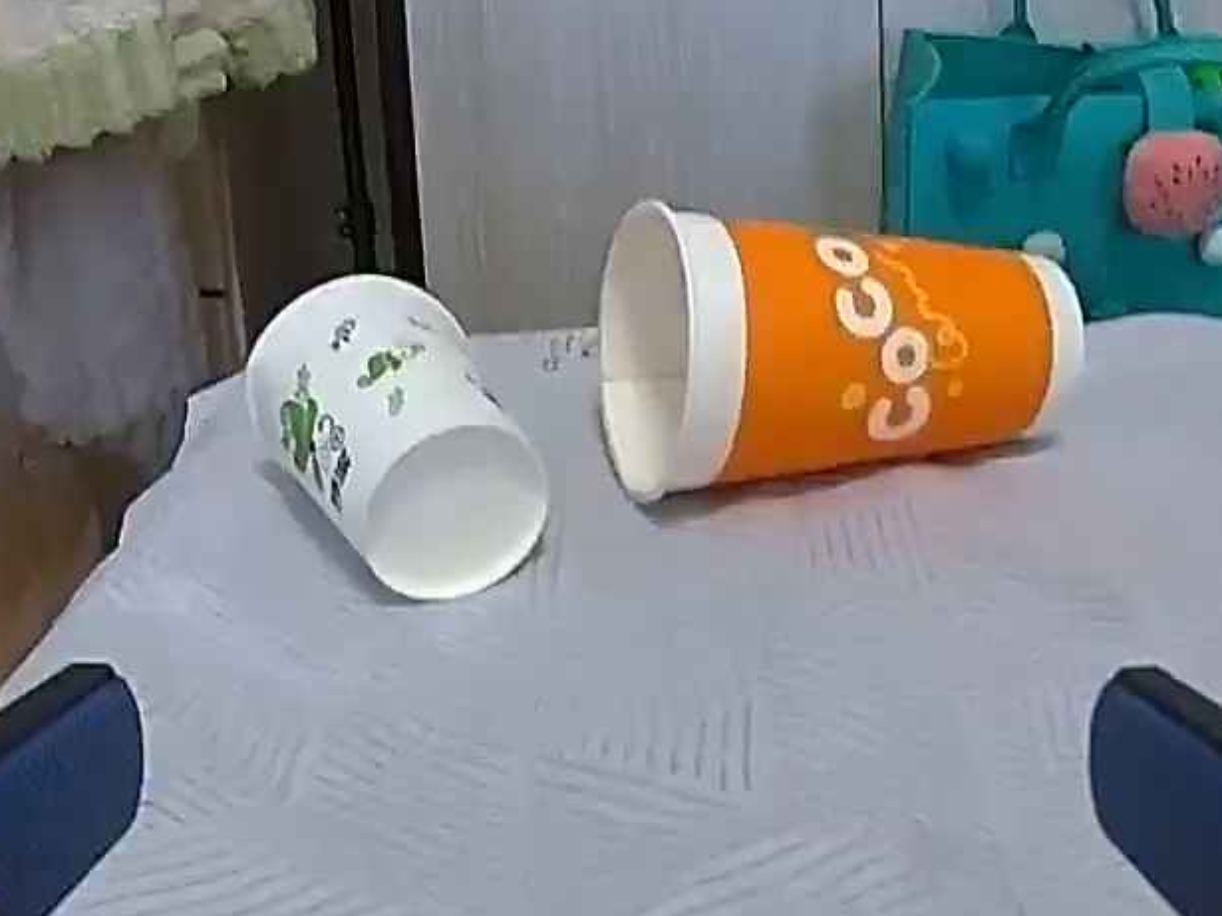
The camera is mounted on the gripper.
Suppose two copies of the orange CoCo cup at (839,350) slid sideways at the same speed in opposite directions. Which way, right or left, is the one that exits the photo first going?
A. left B. right

B

Splitting the photo down the middle, which half would be wrong to throw away if the orange CoCo cup at (839,350) is needed, right or left?
A. right B. left

A

